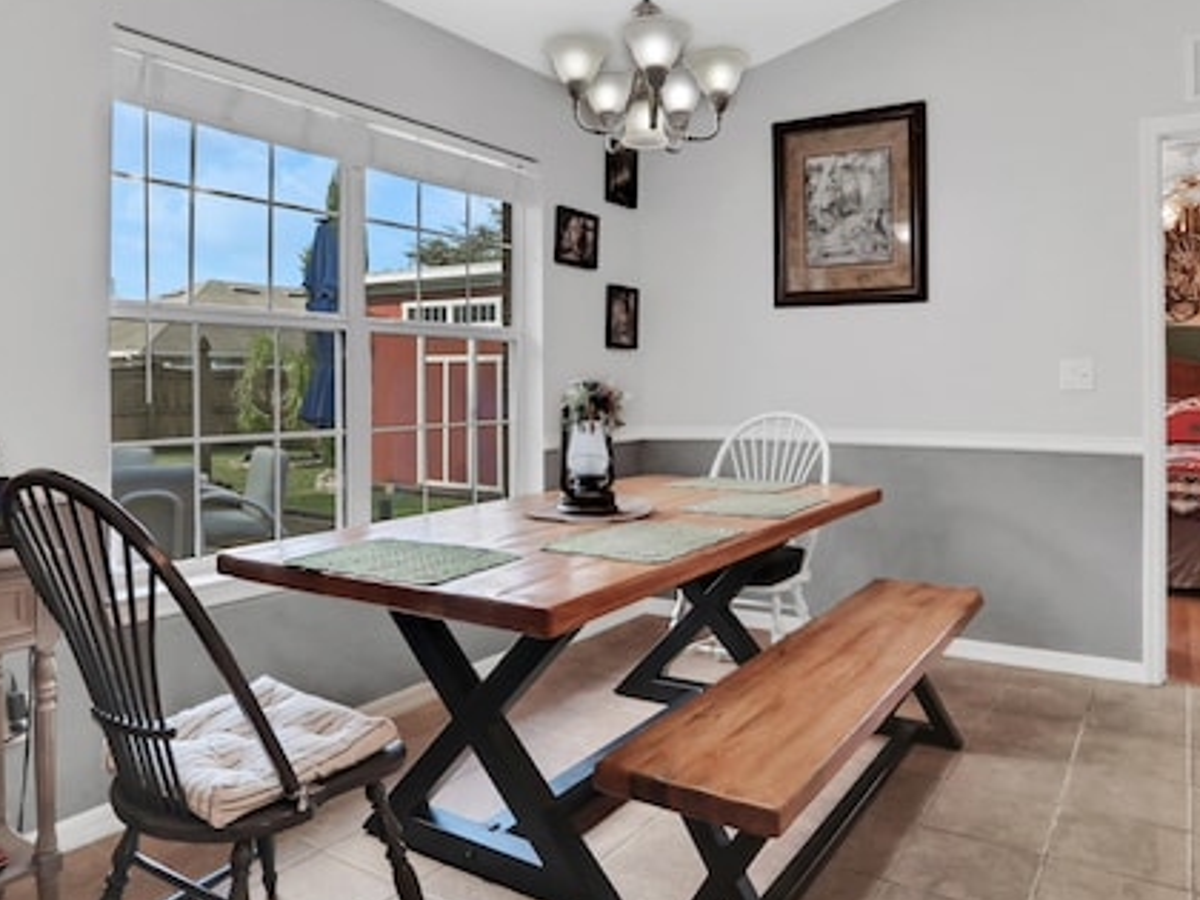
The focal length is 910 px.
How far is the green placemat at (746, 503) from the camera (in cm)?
270.9
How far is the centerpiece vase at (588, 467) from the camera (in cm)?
257.4
